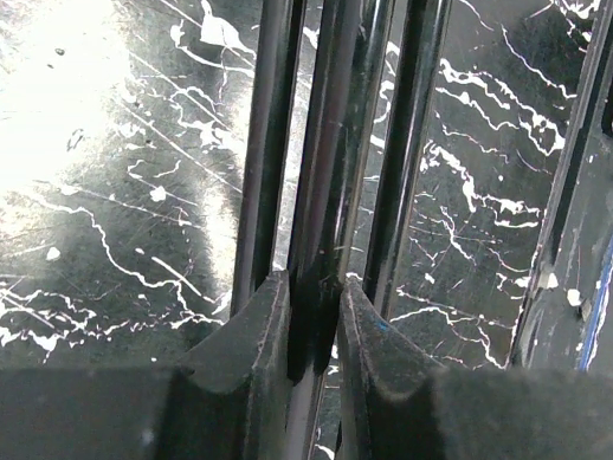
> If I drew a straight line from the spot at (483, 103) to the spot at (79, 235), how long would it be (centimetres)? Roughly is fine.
Looks like 24 cm.
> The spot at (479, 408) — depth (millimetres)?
The spot at (479, 408) sits about 32 mm away.
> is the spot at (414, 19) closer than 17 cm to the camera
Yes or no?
yes
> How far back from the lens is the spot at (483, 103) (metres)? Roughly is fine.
Roughly 0.29 m from the viewpoint.
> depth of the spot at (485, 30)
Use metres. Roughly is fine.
Somewhere near 0.29 m.
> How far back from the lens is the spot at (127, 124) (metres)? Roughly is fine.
About 0.20 m.
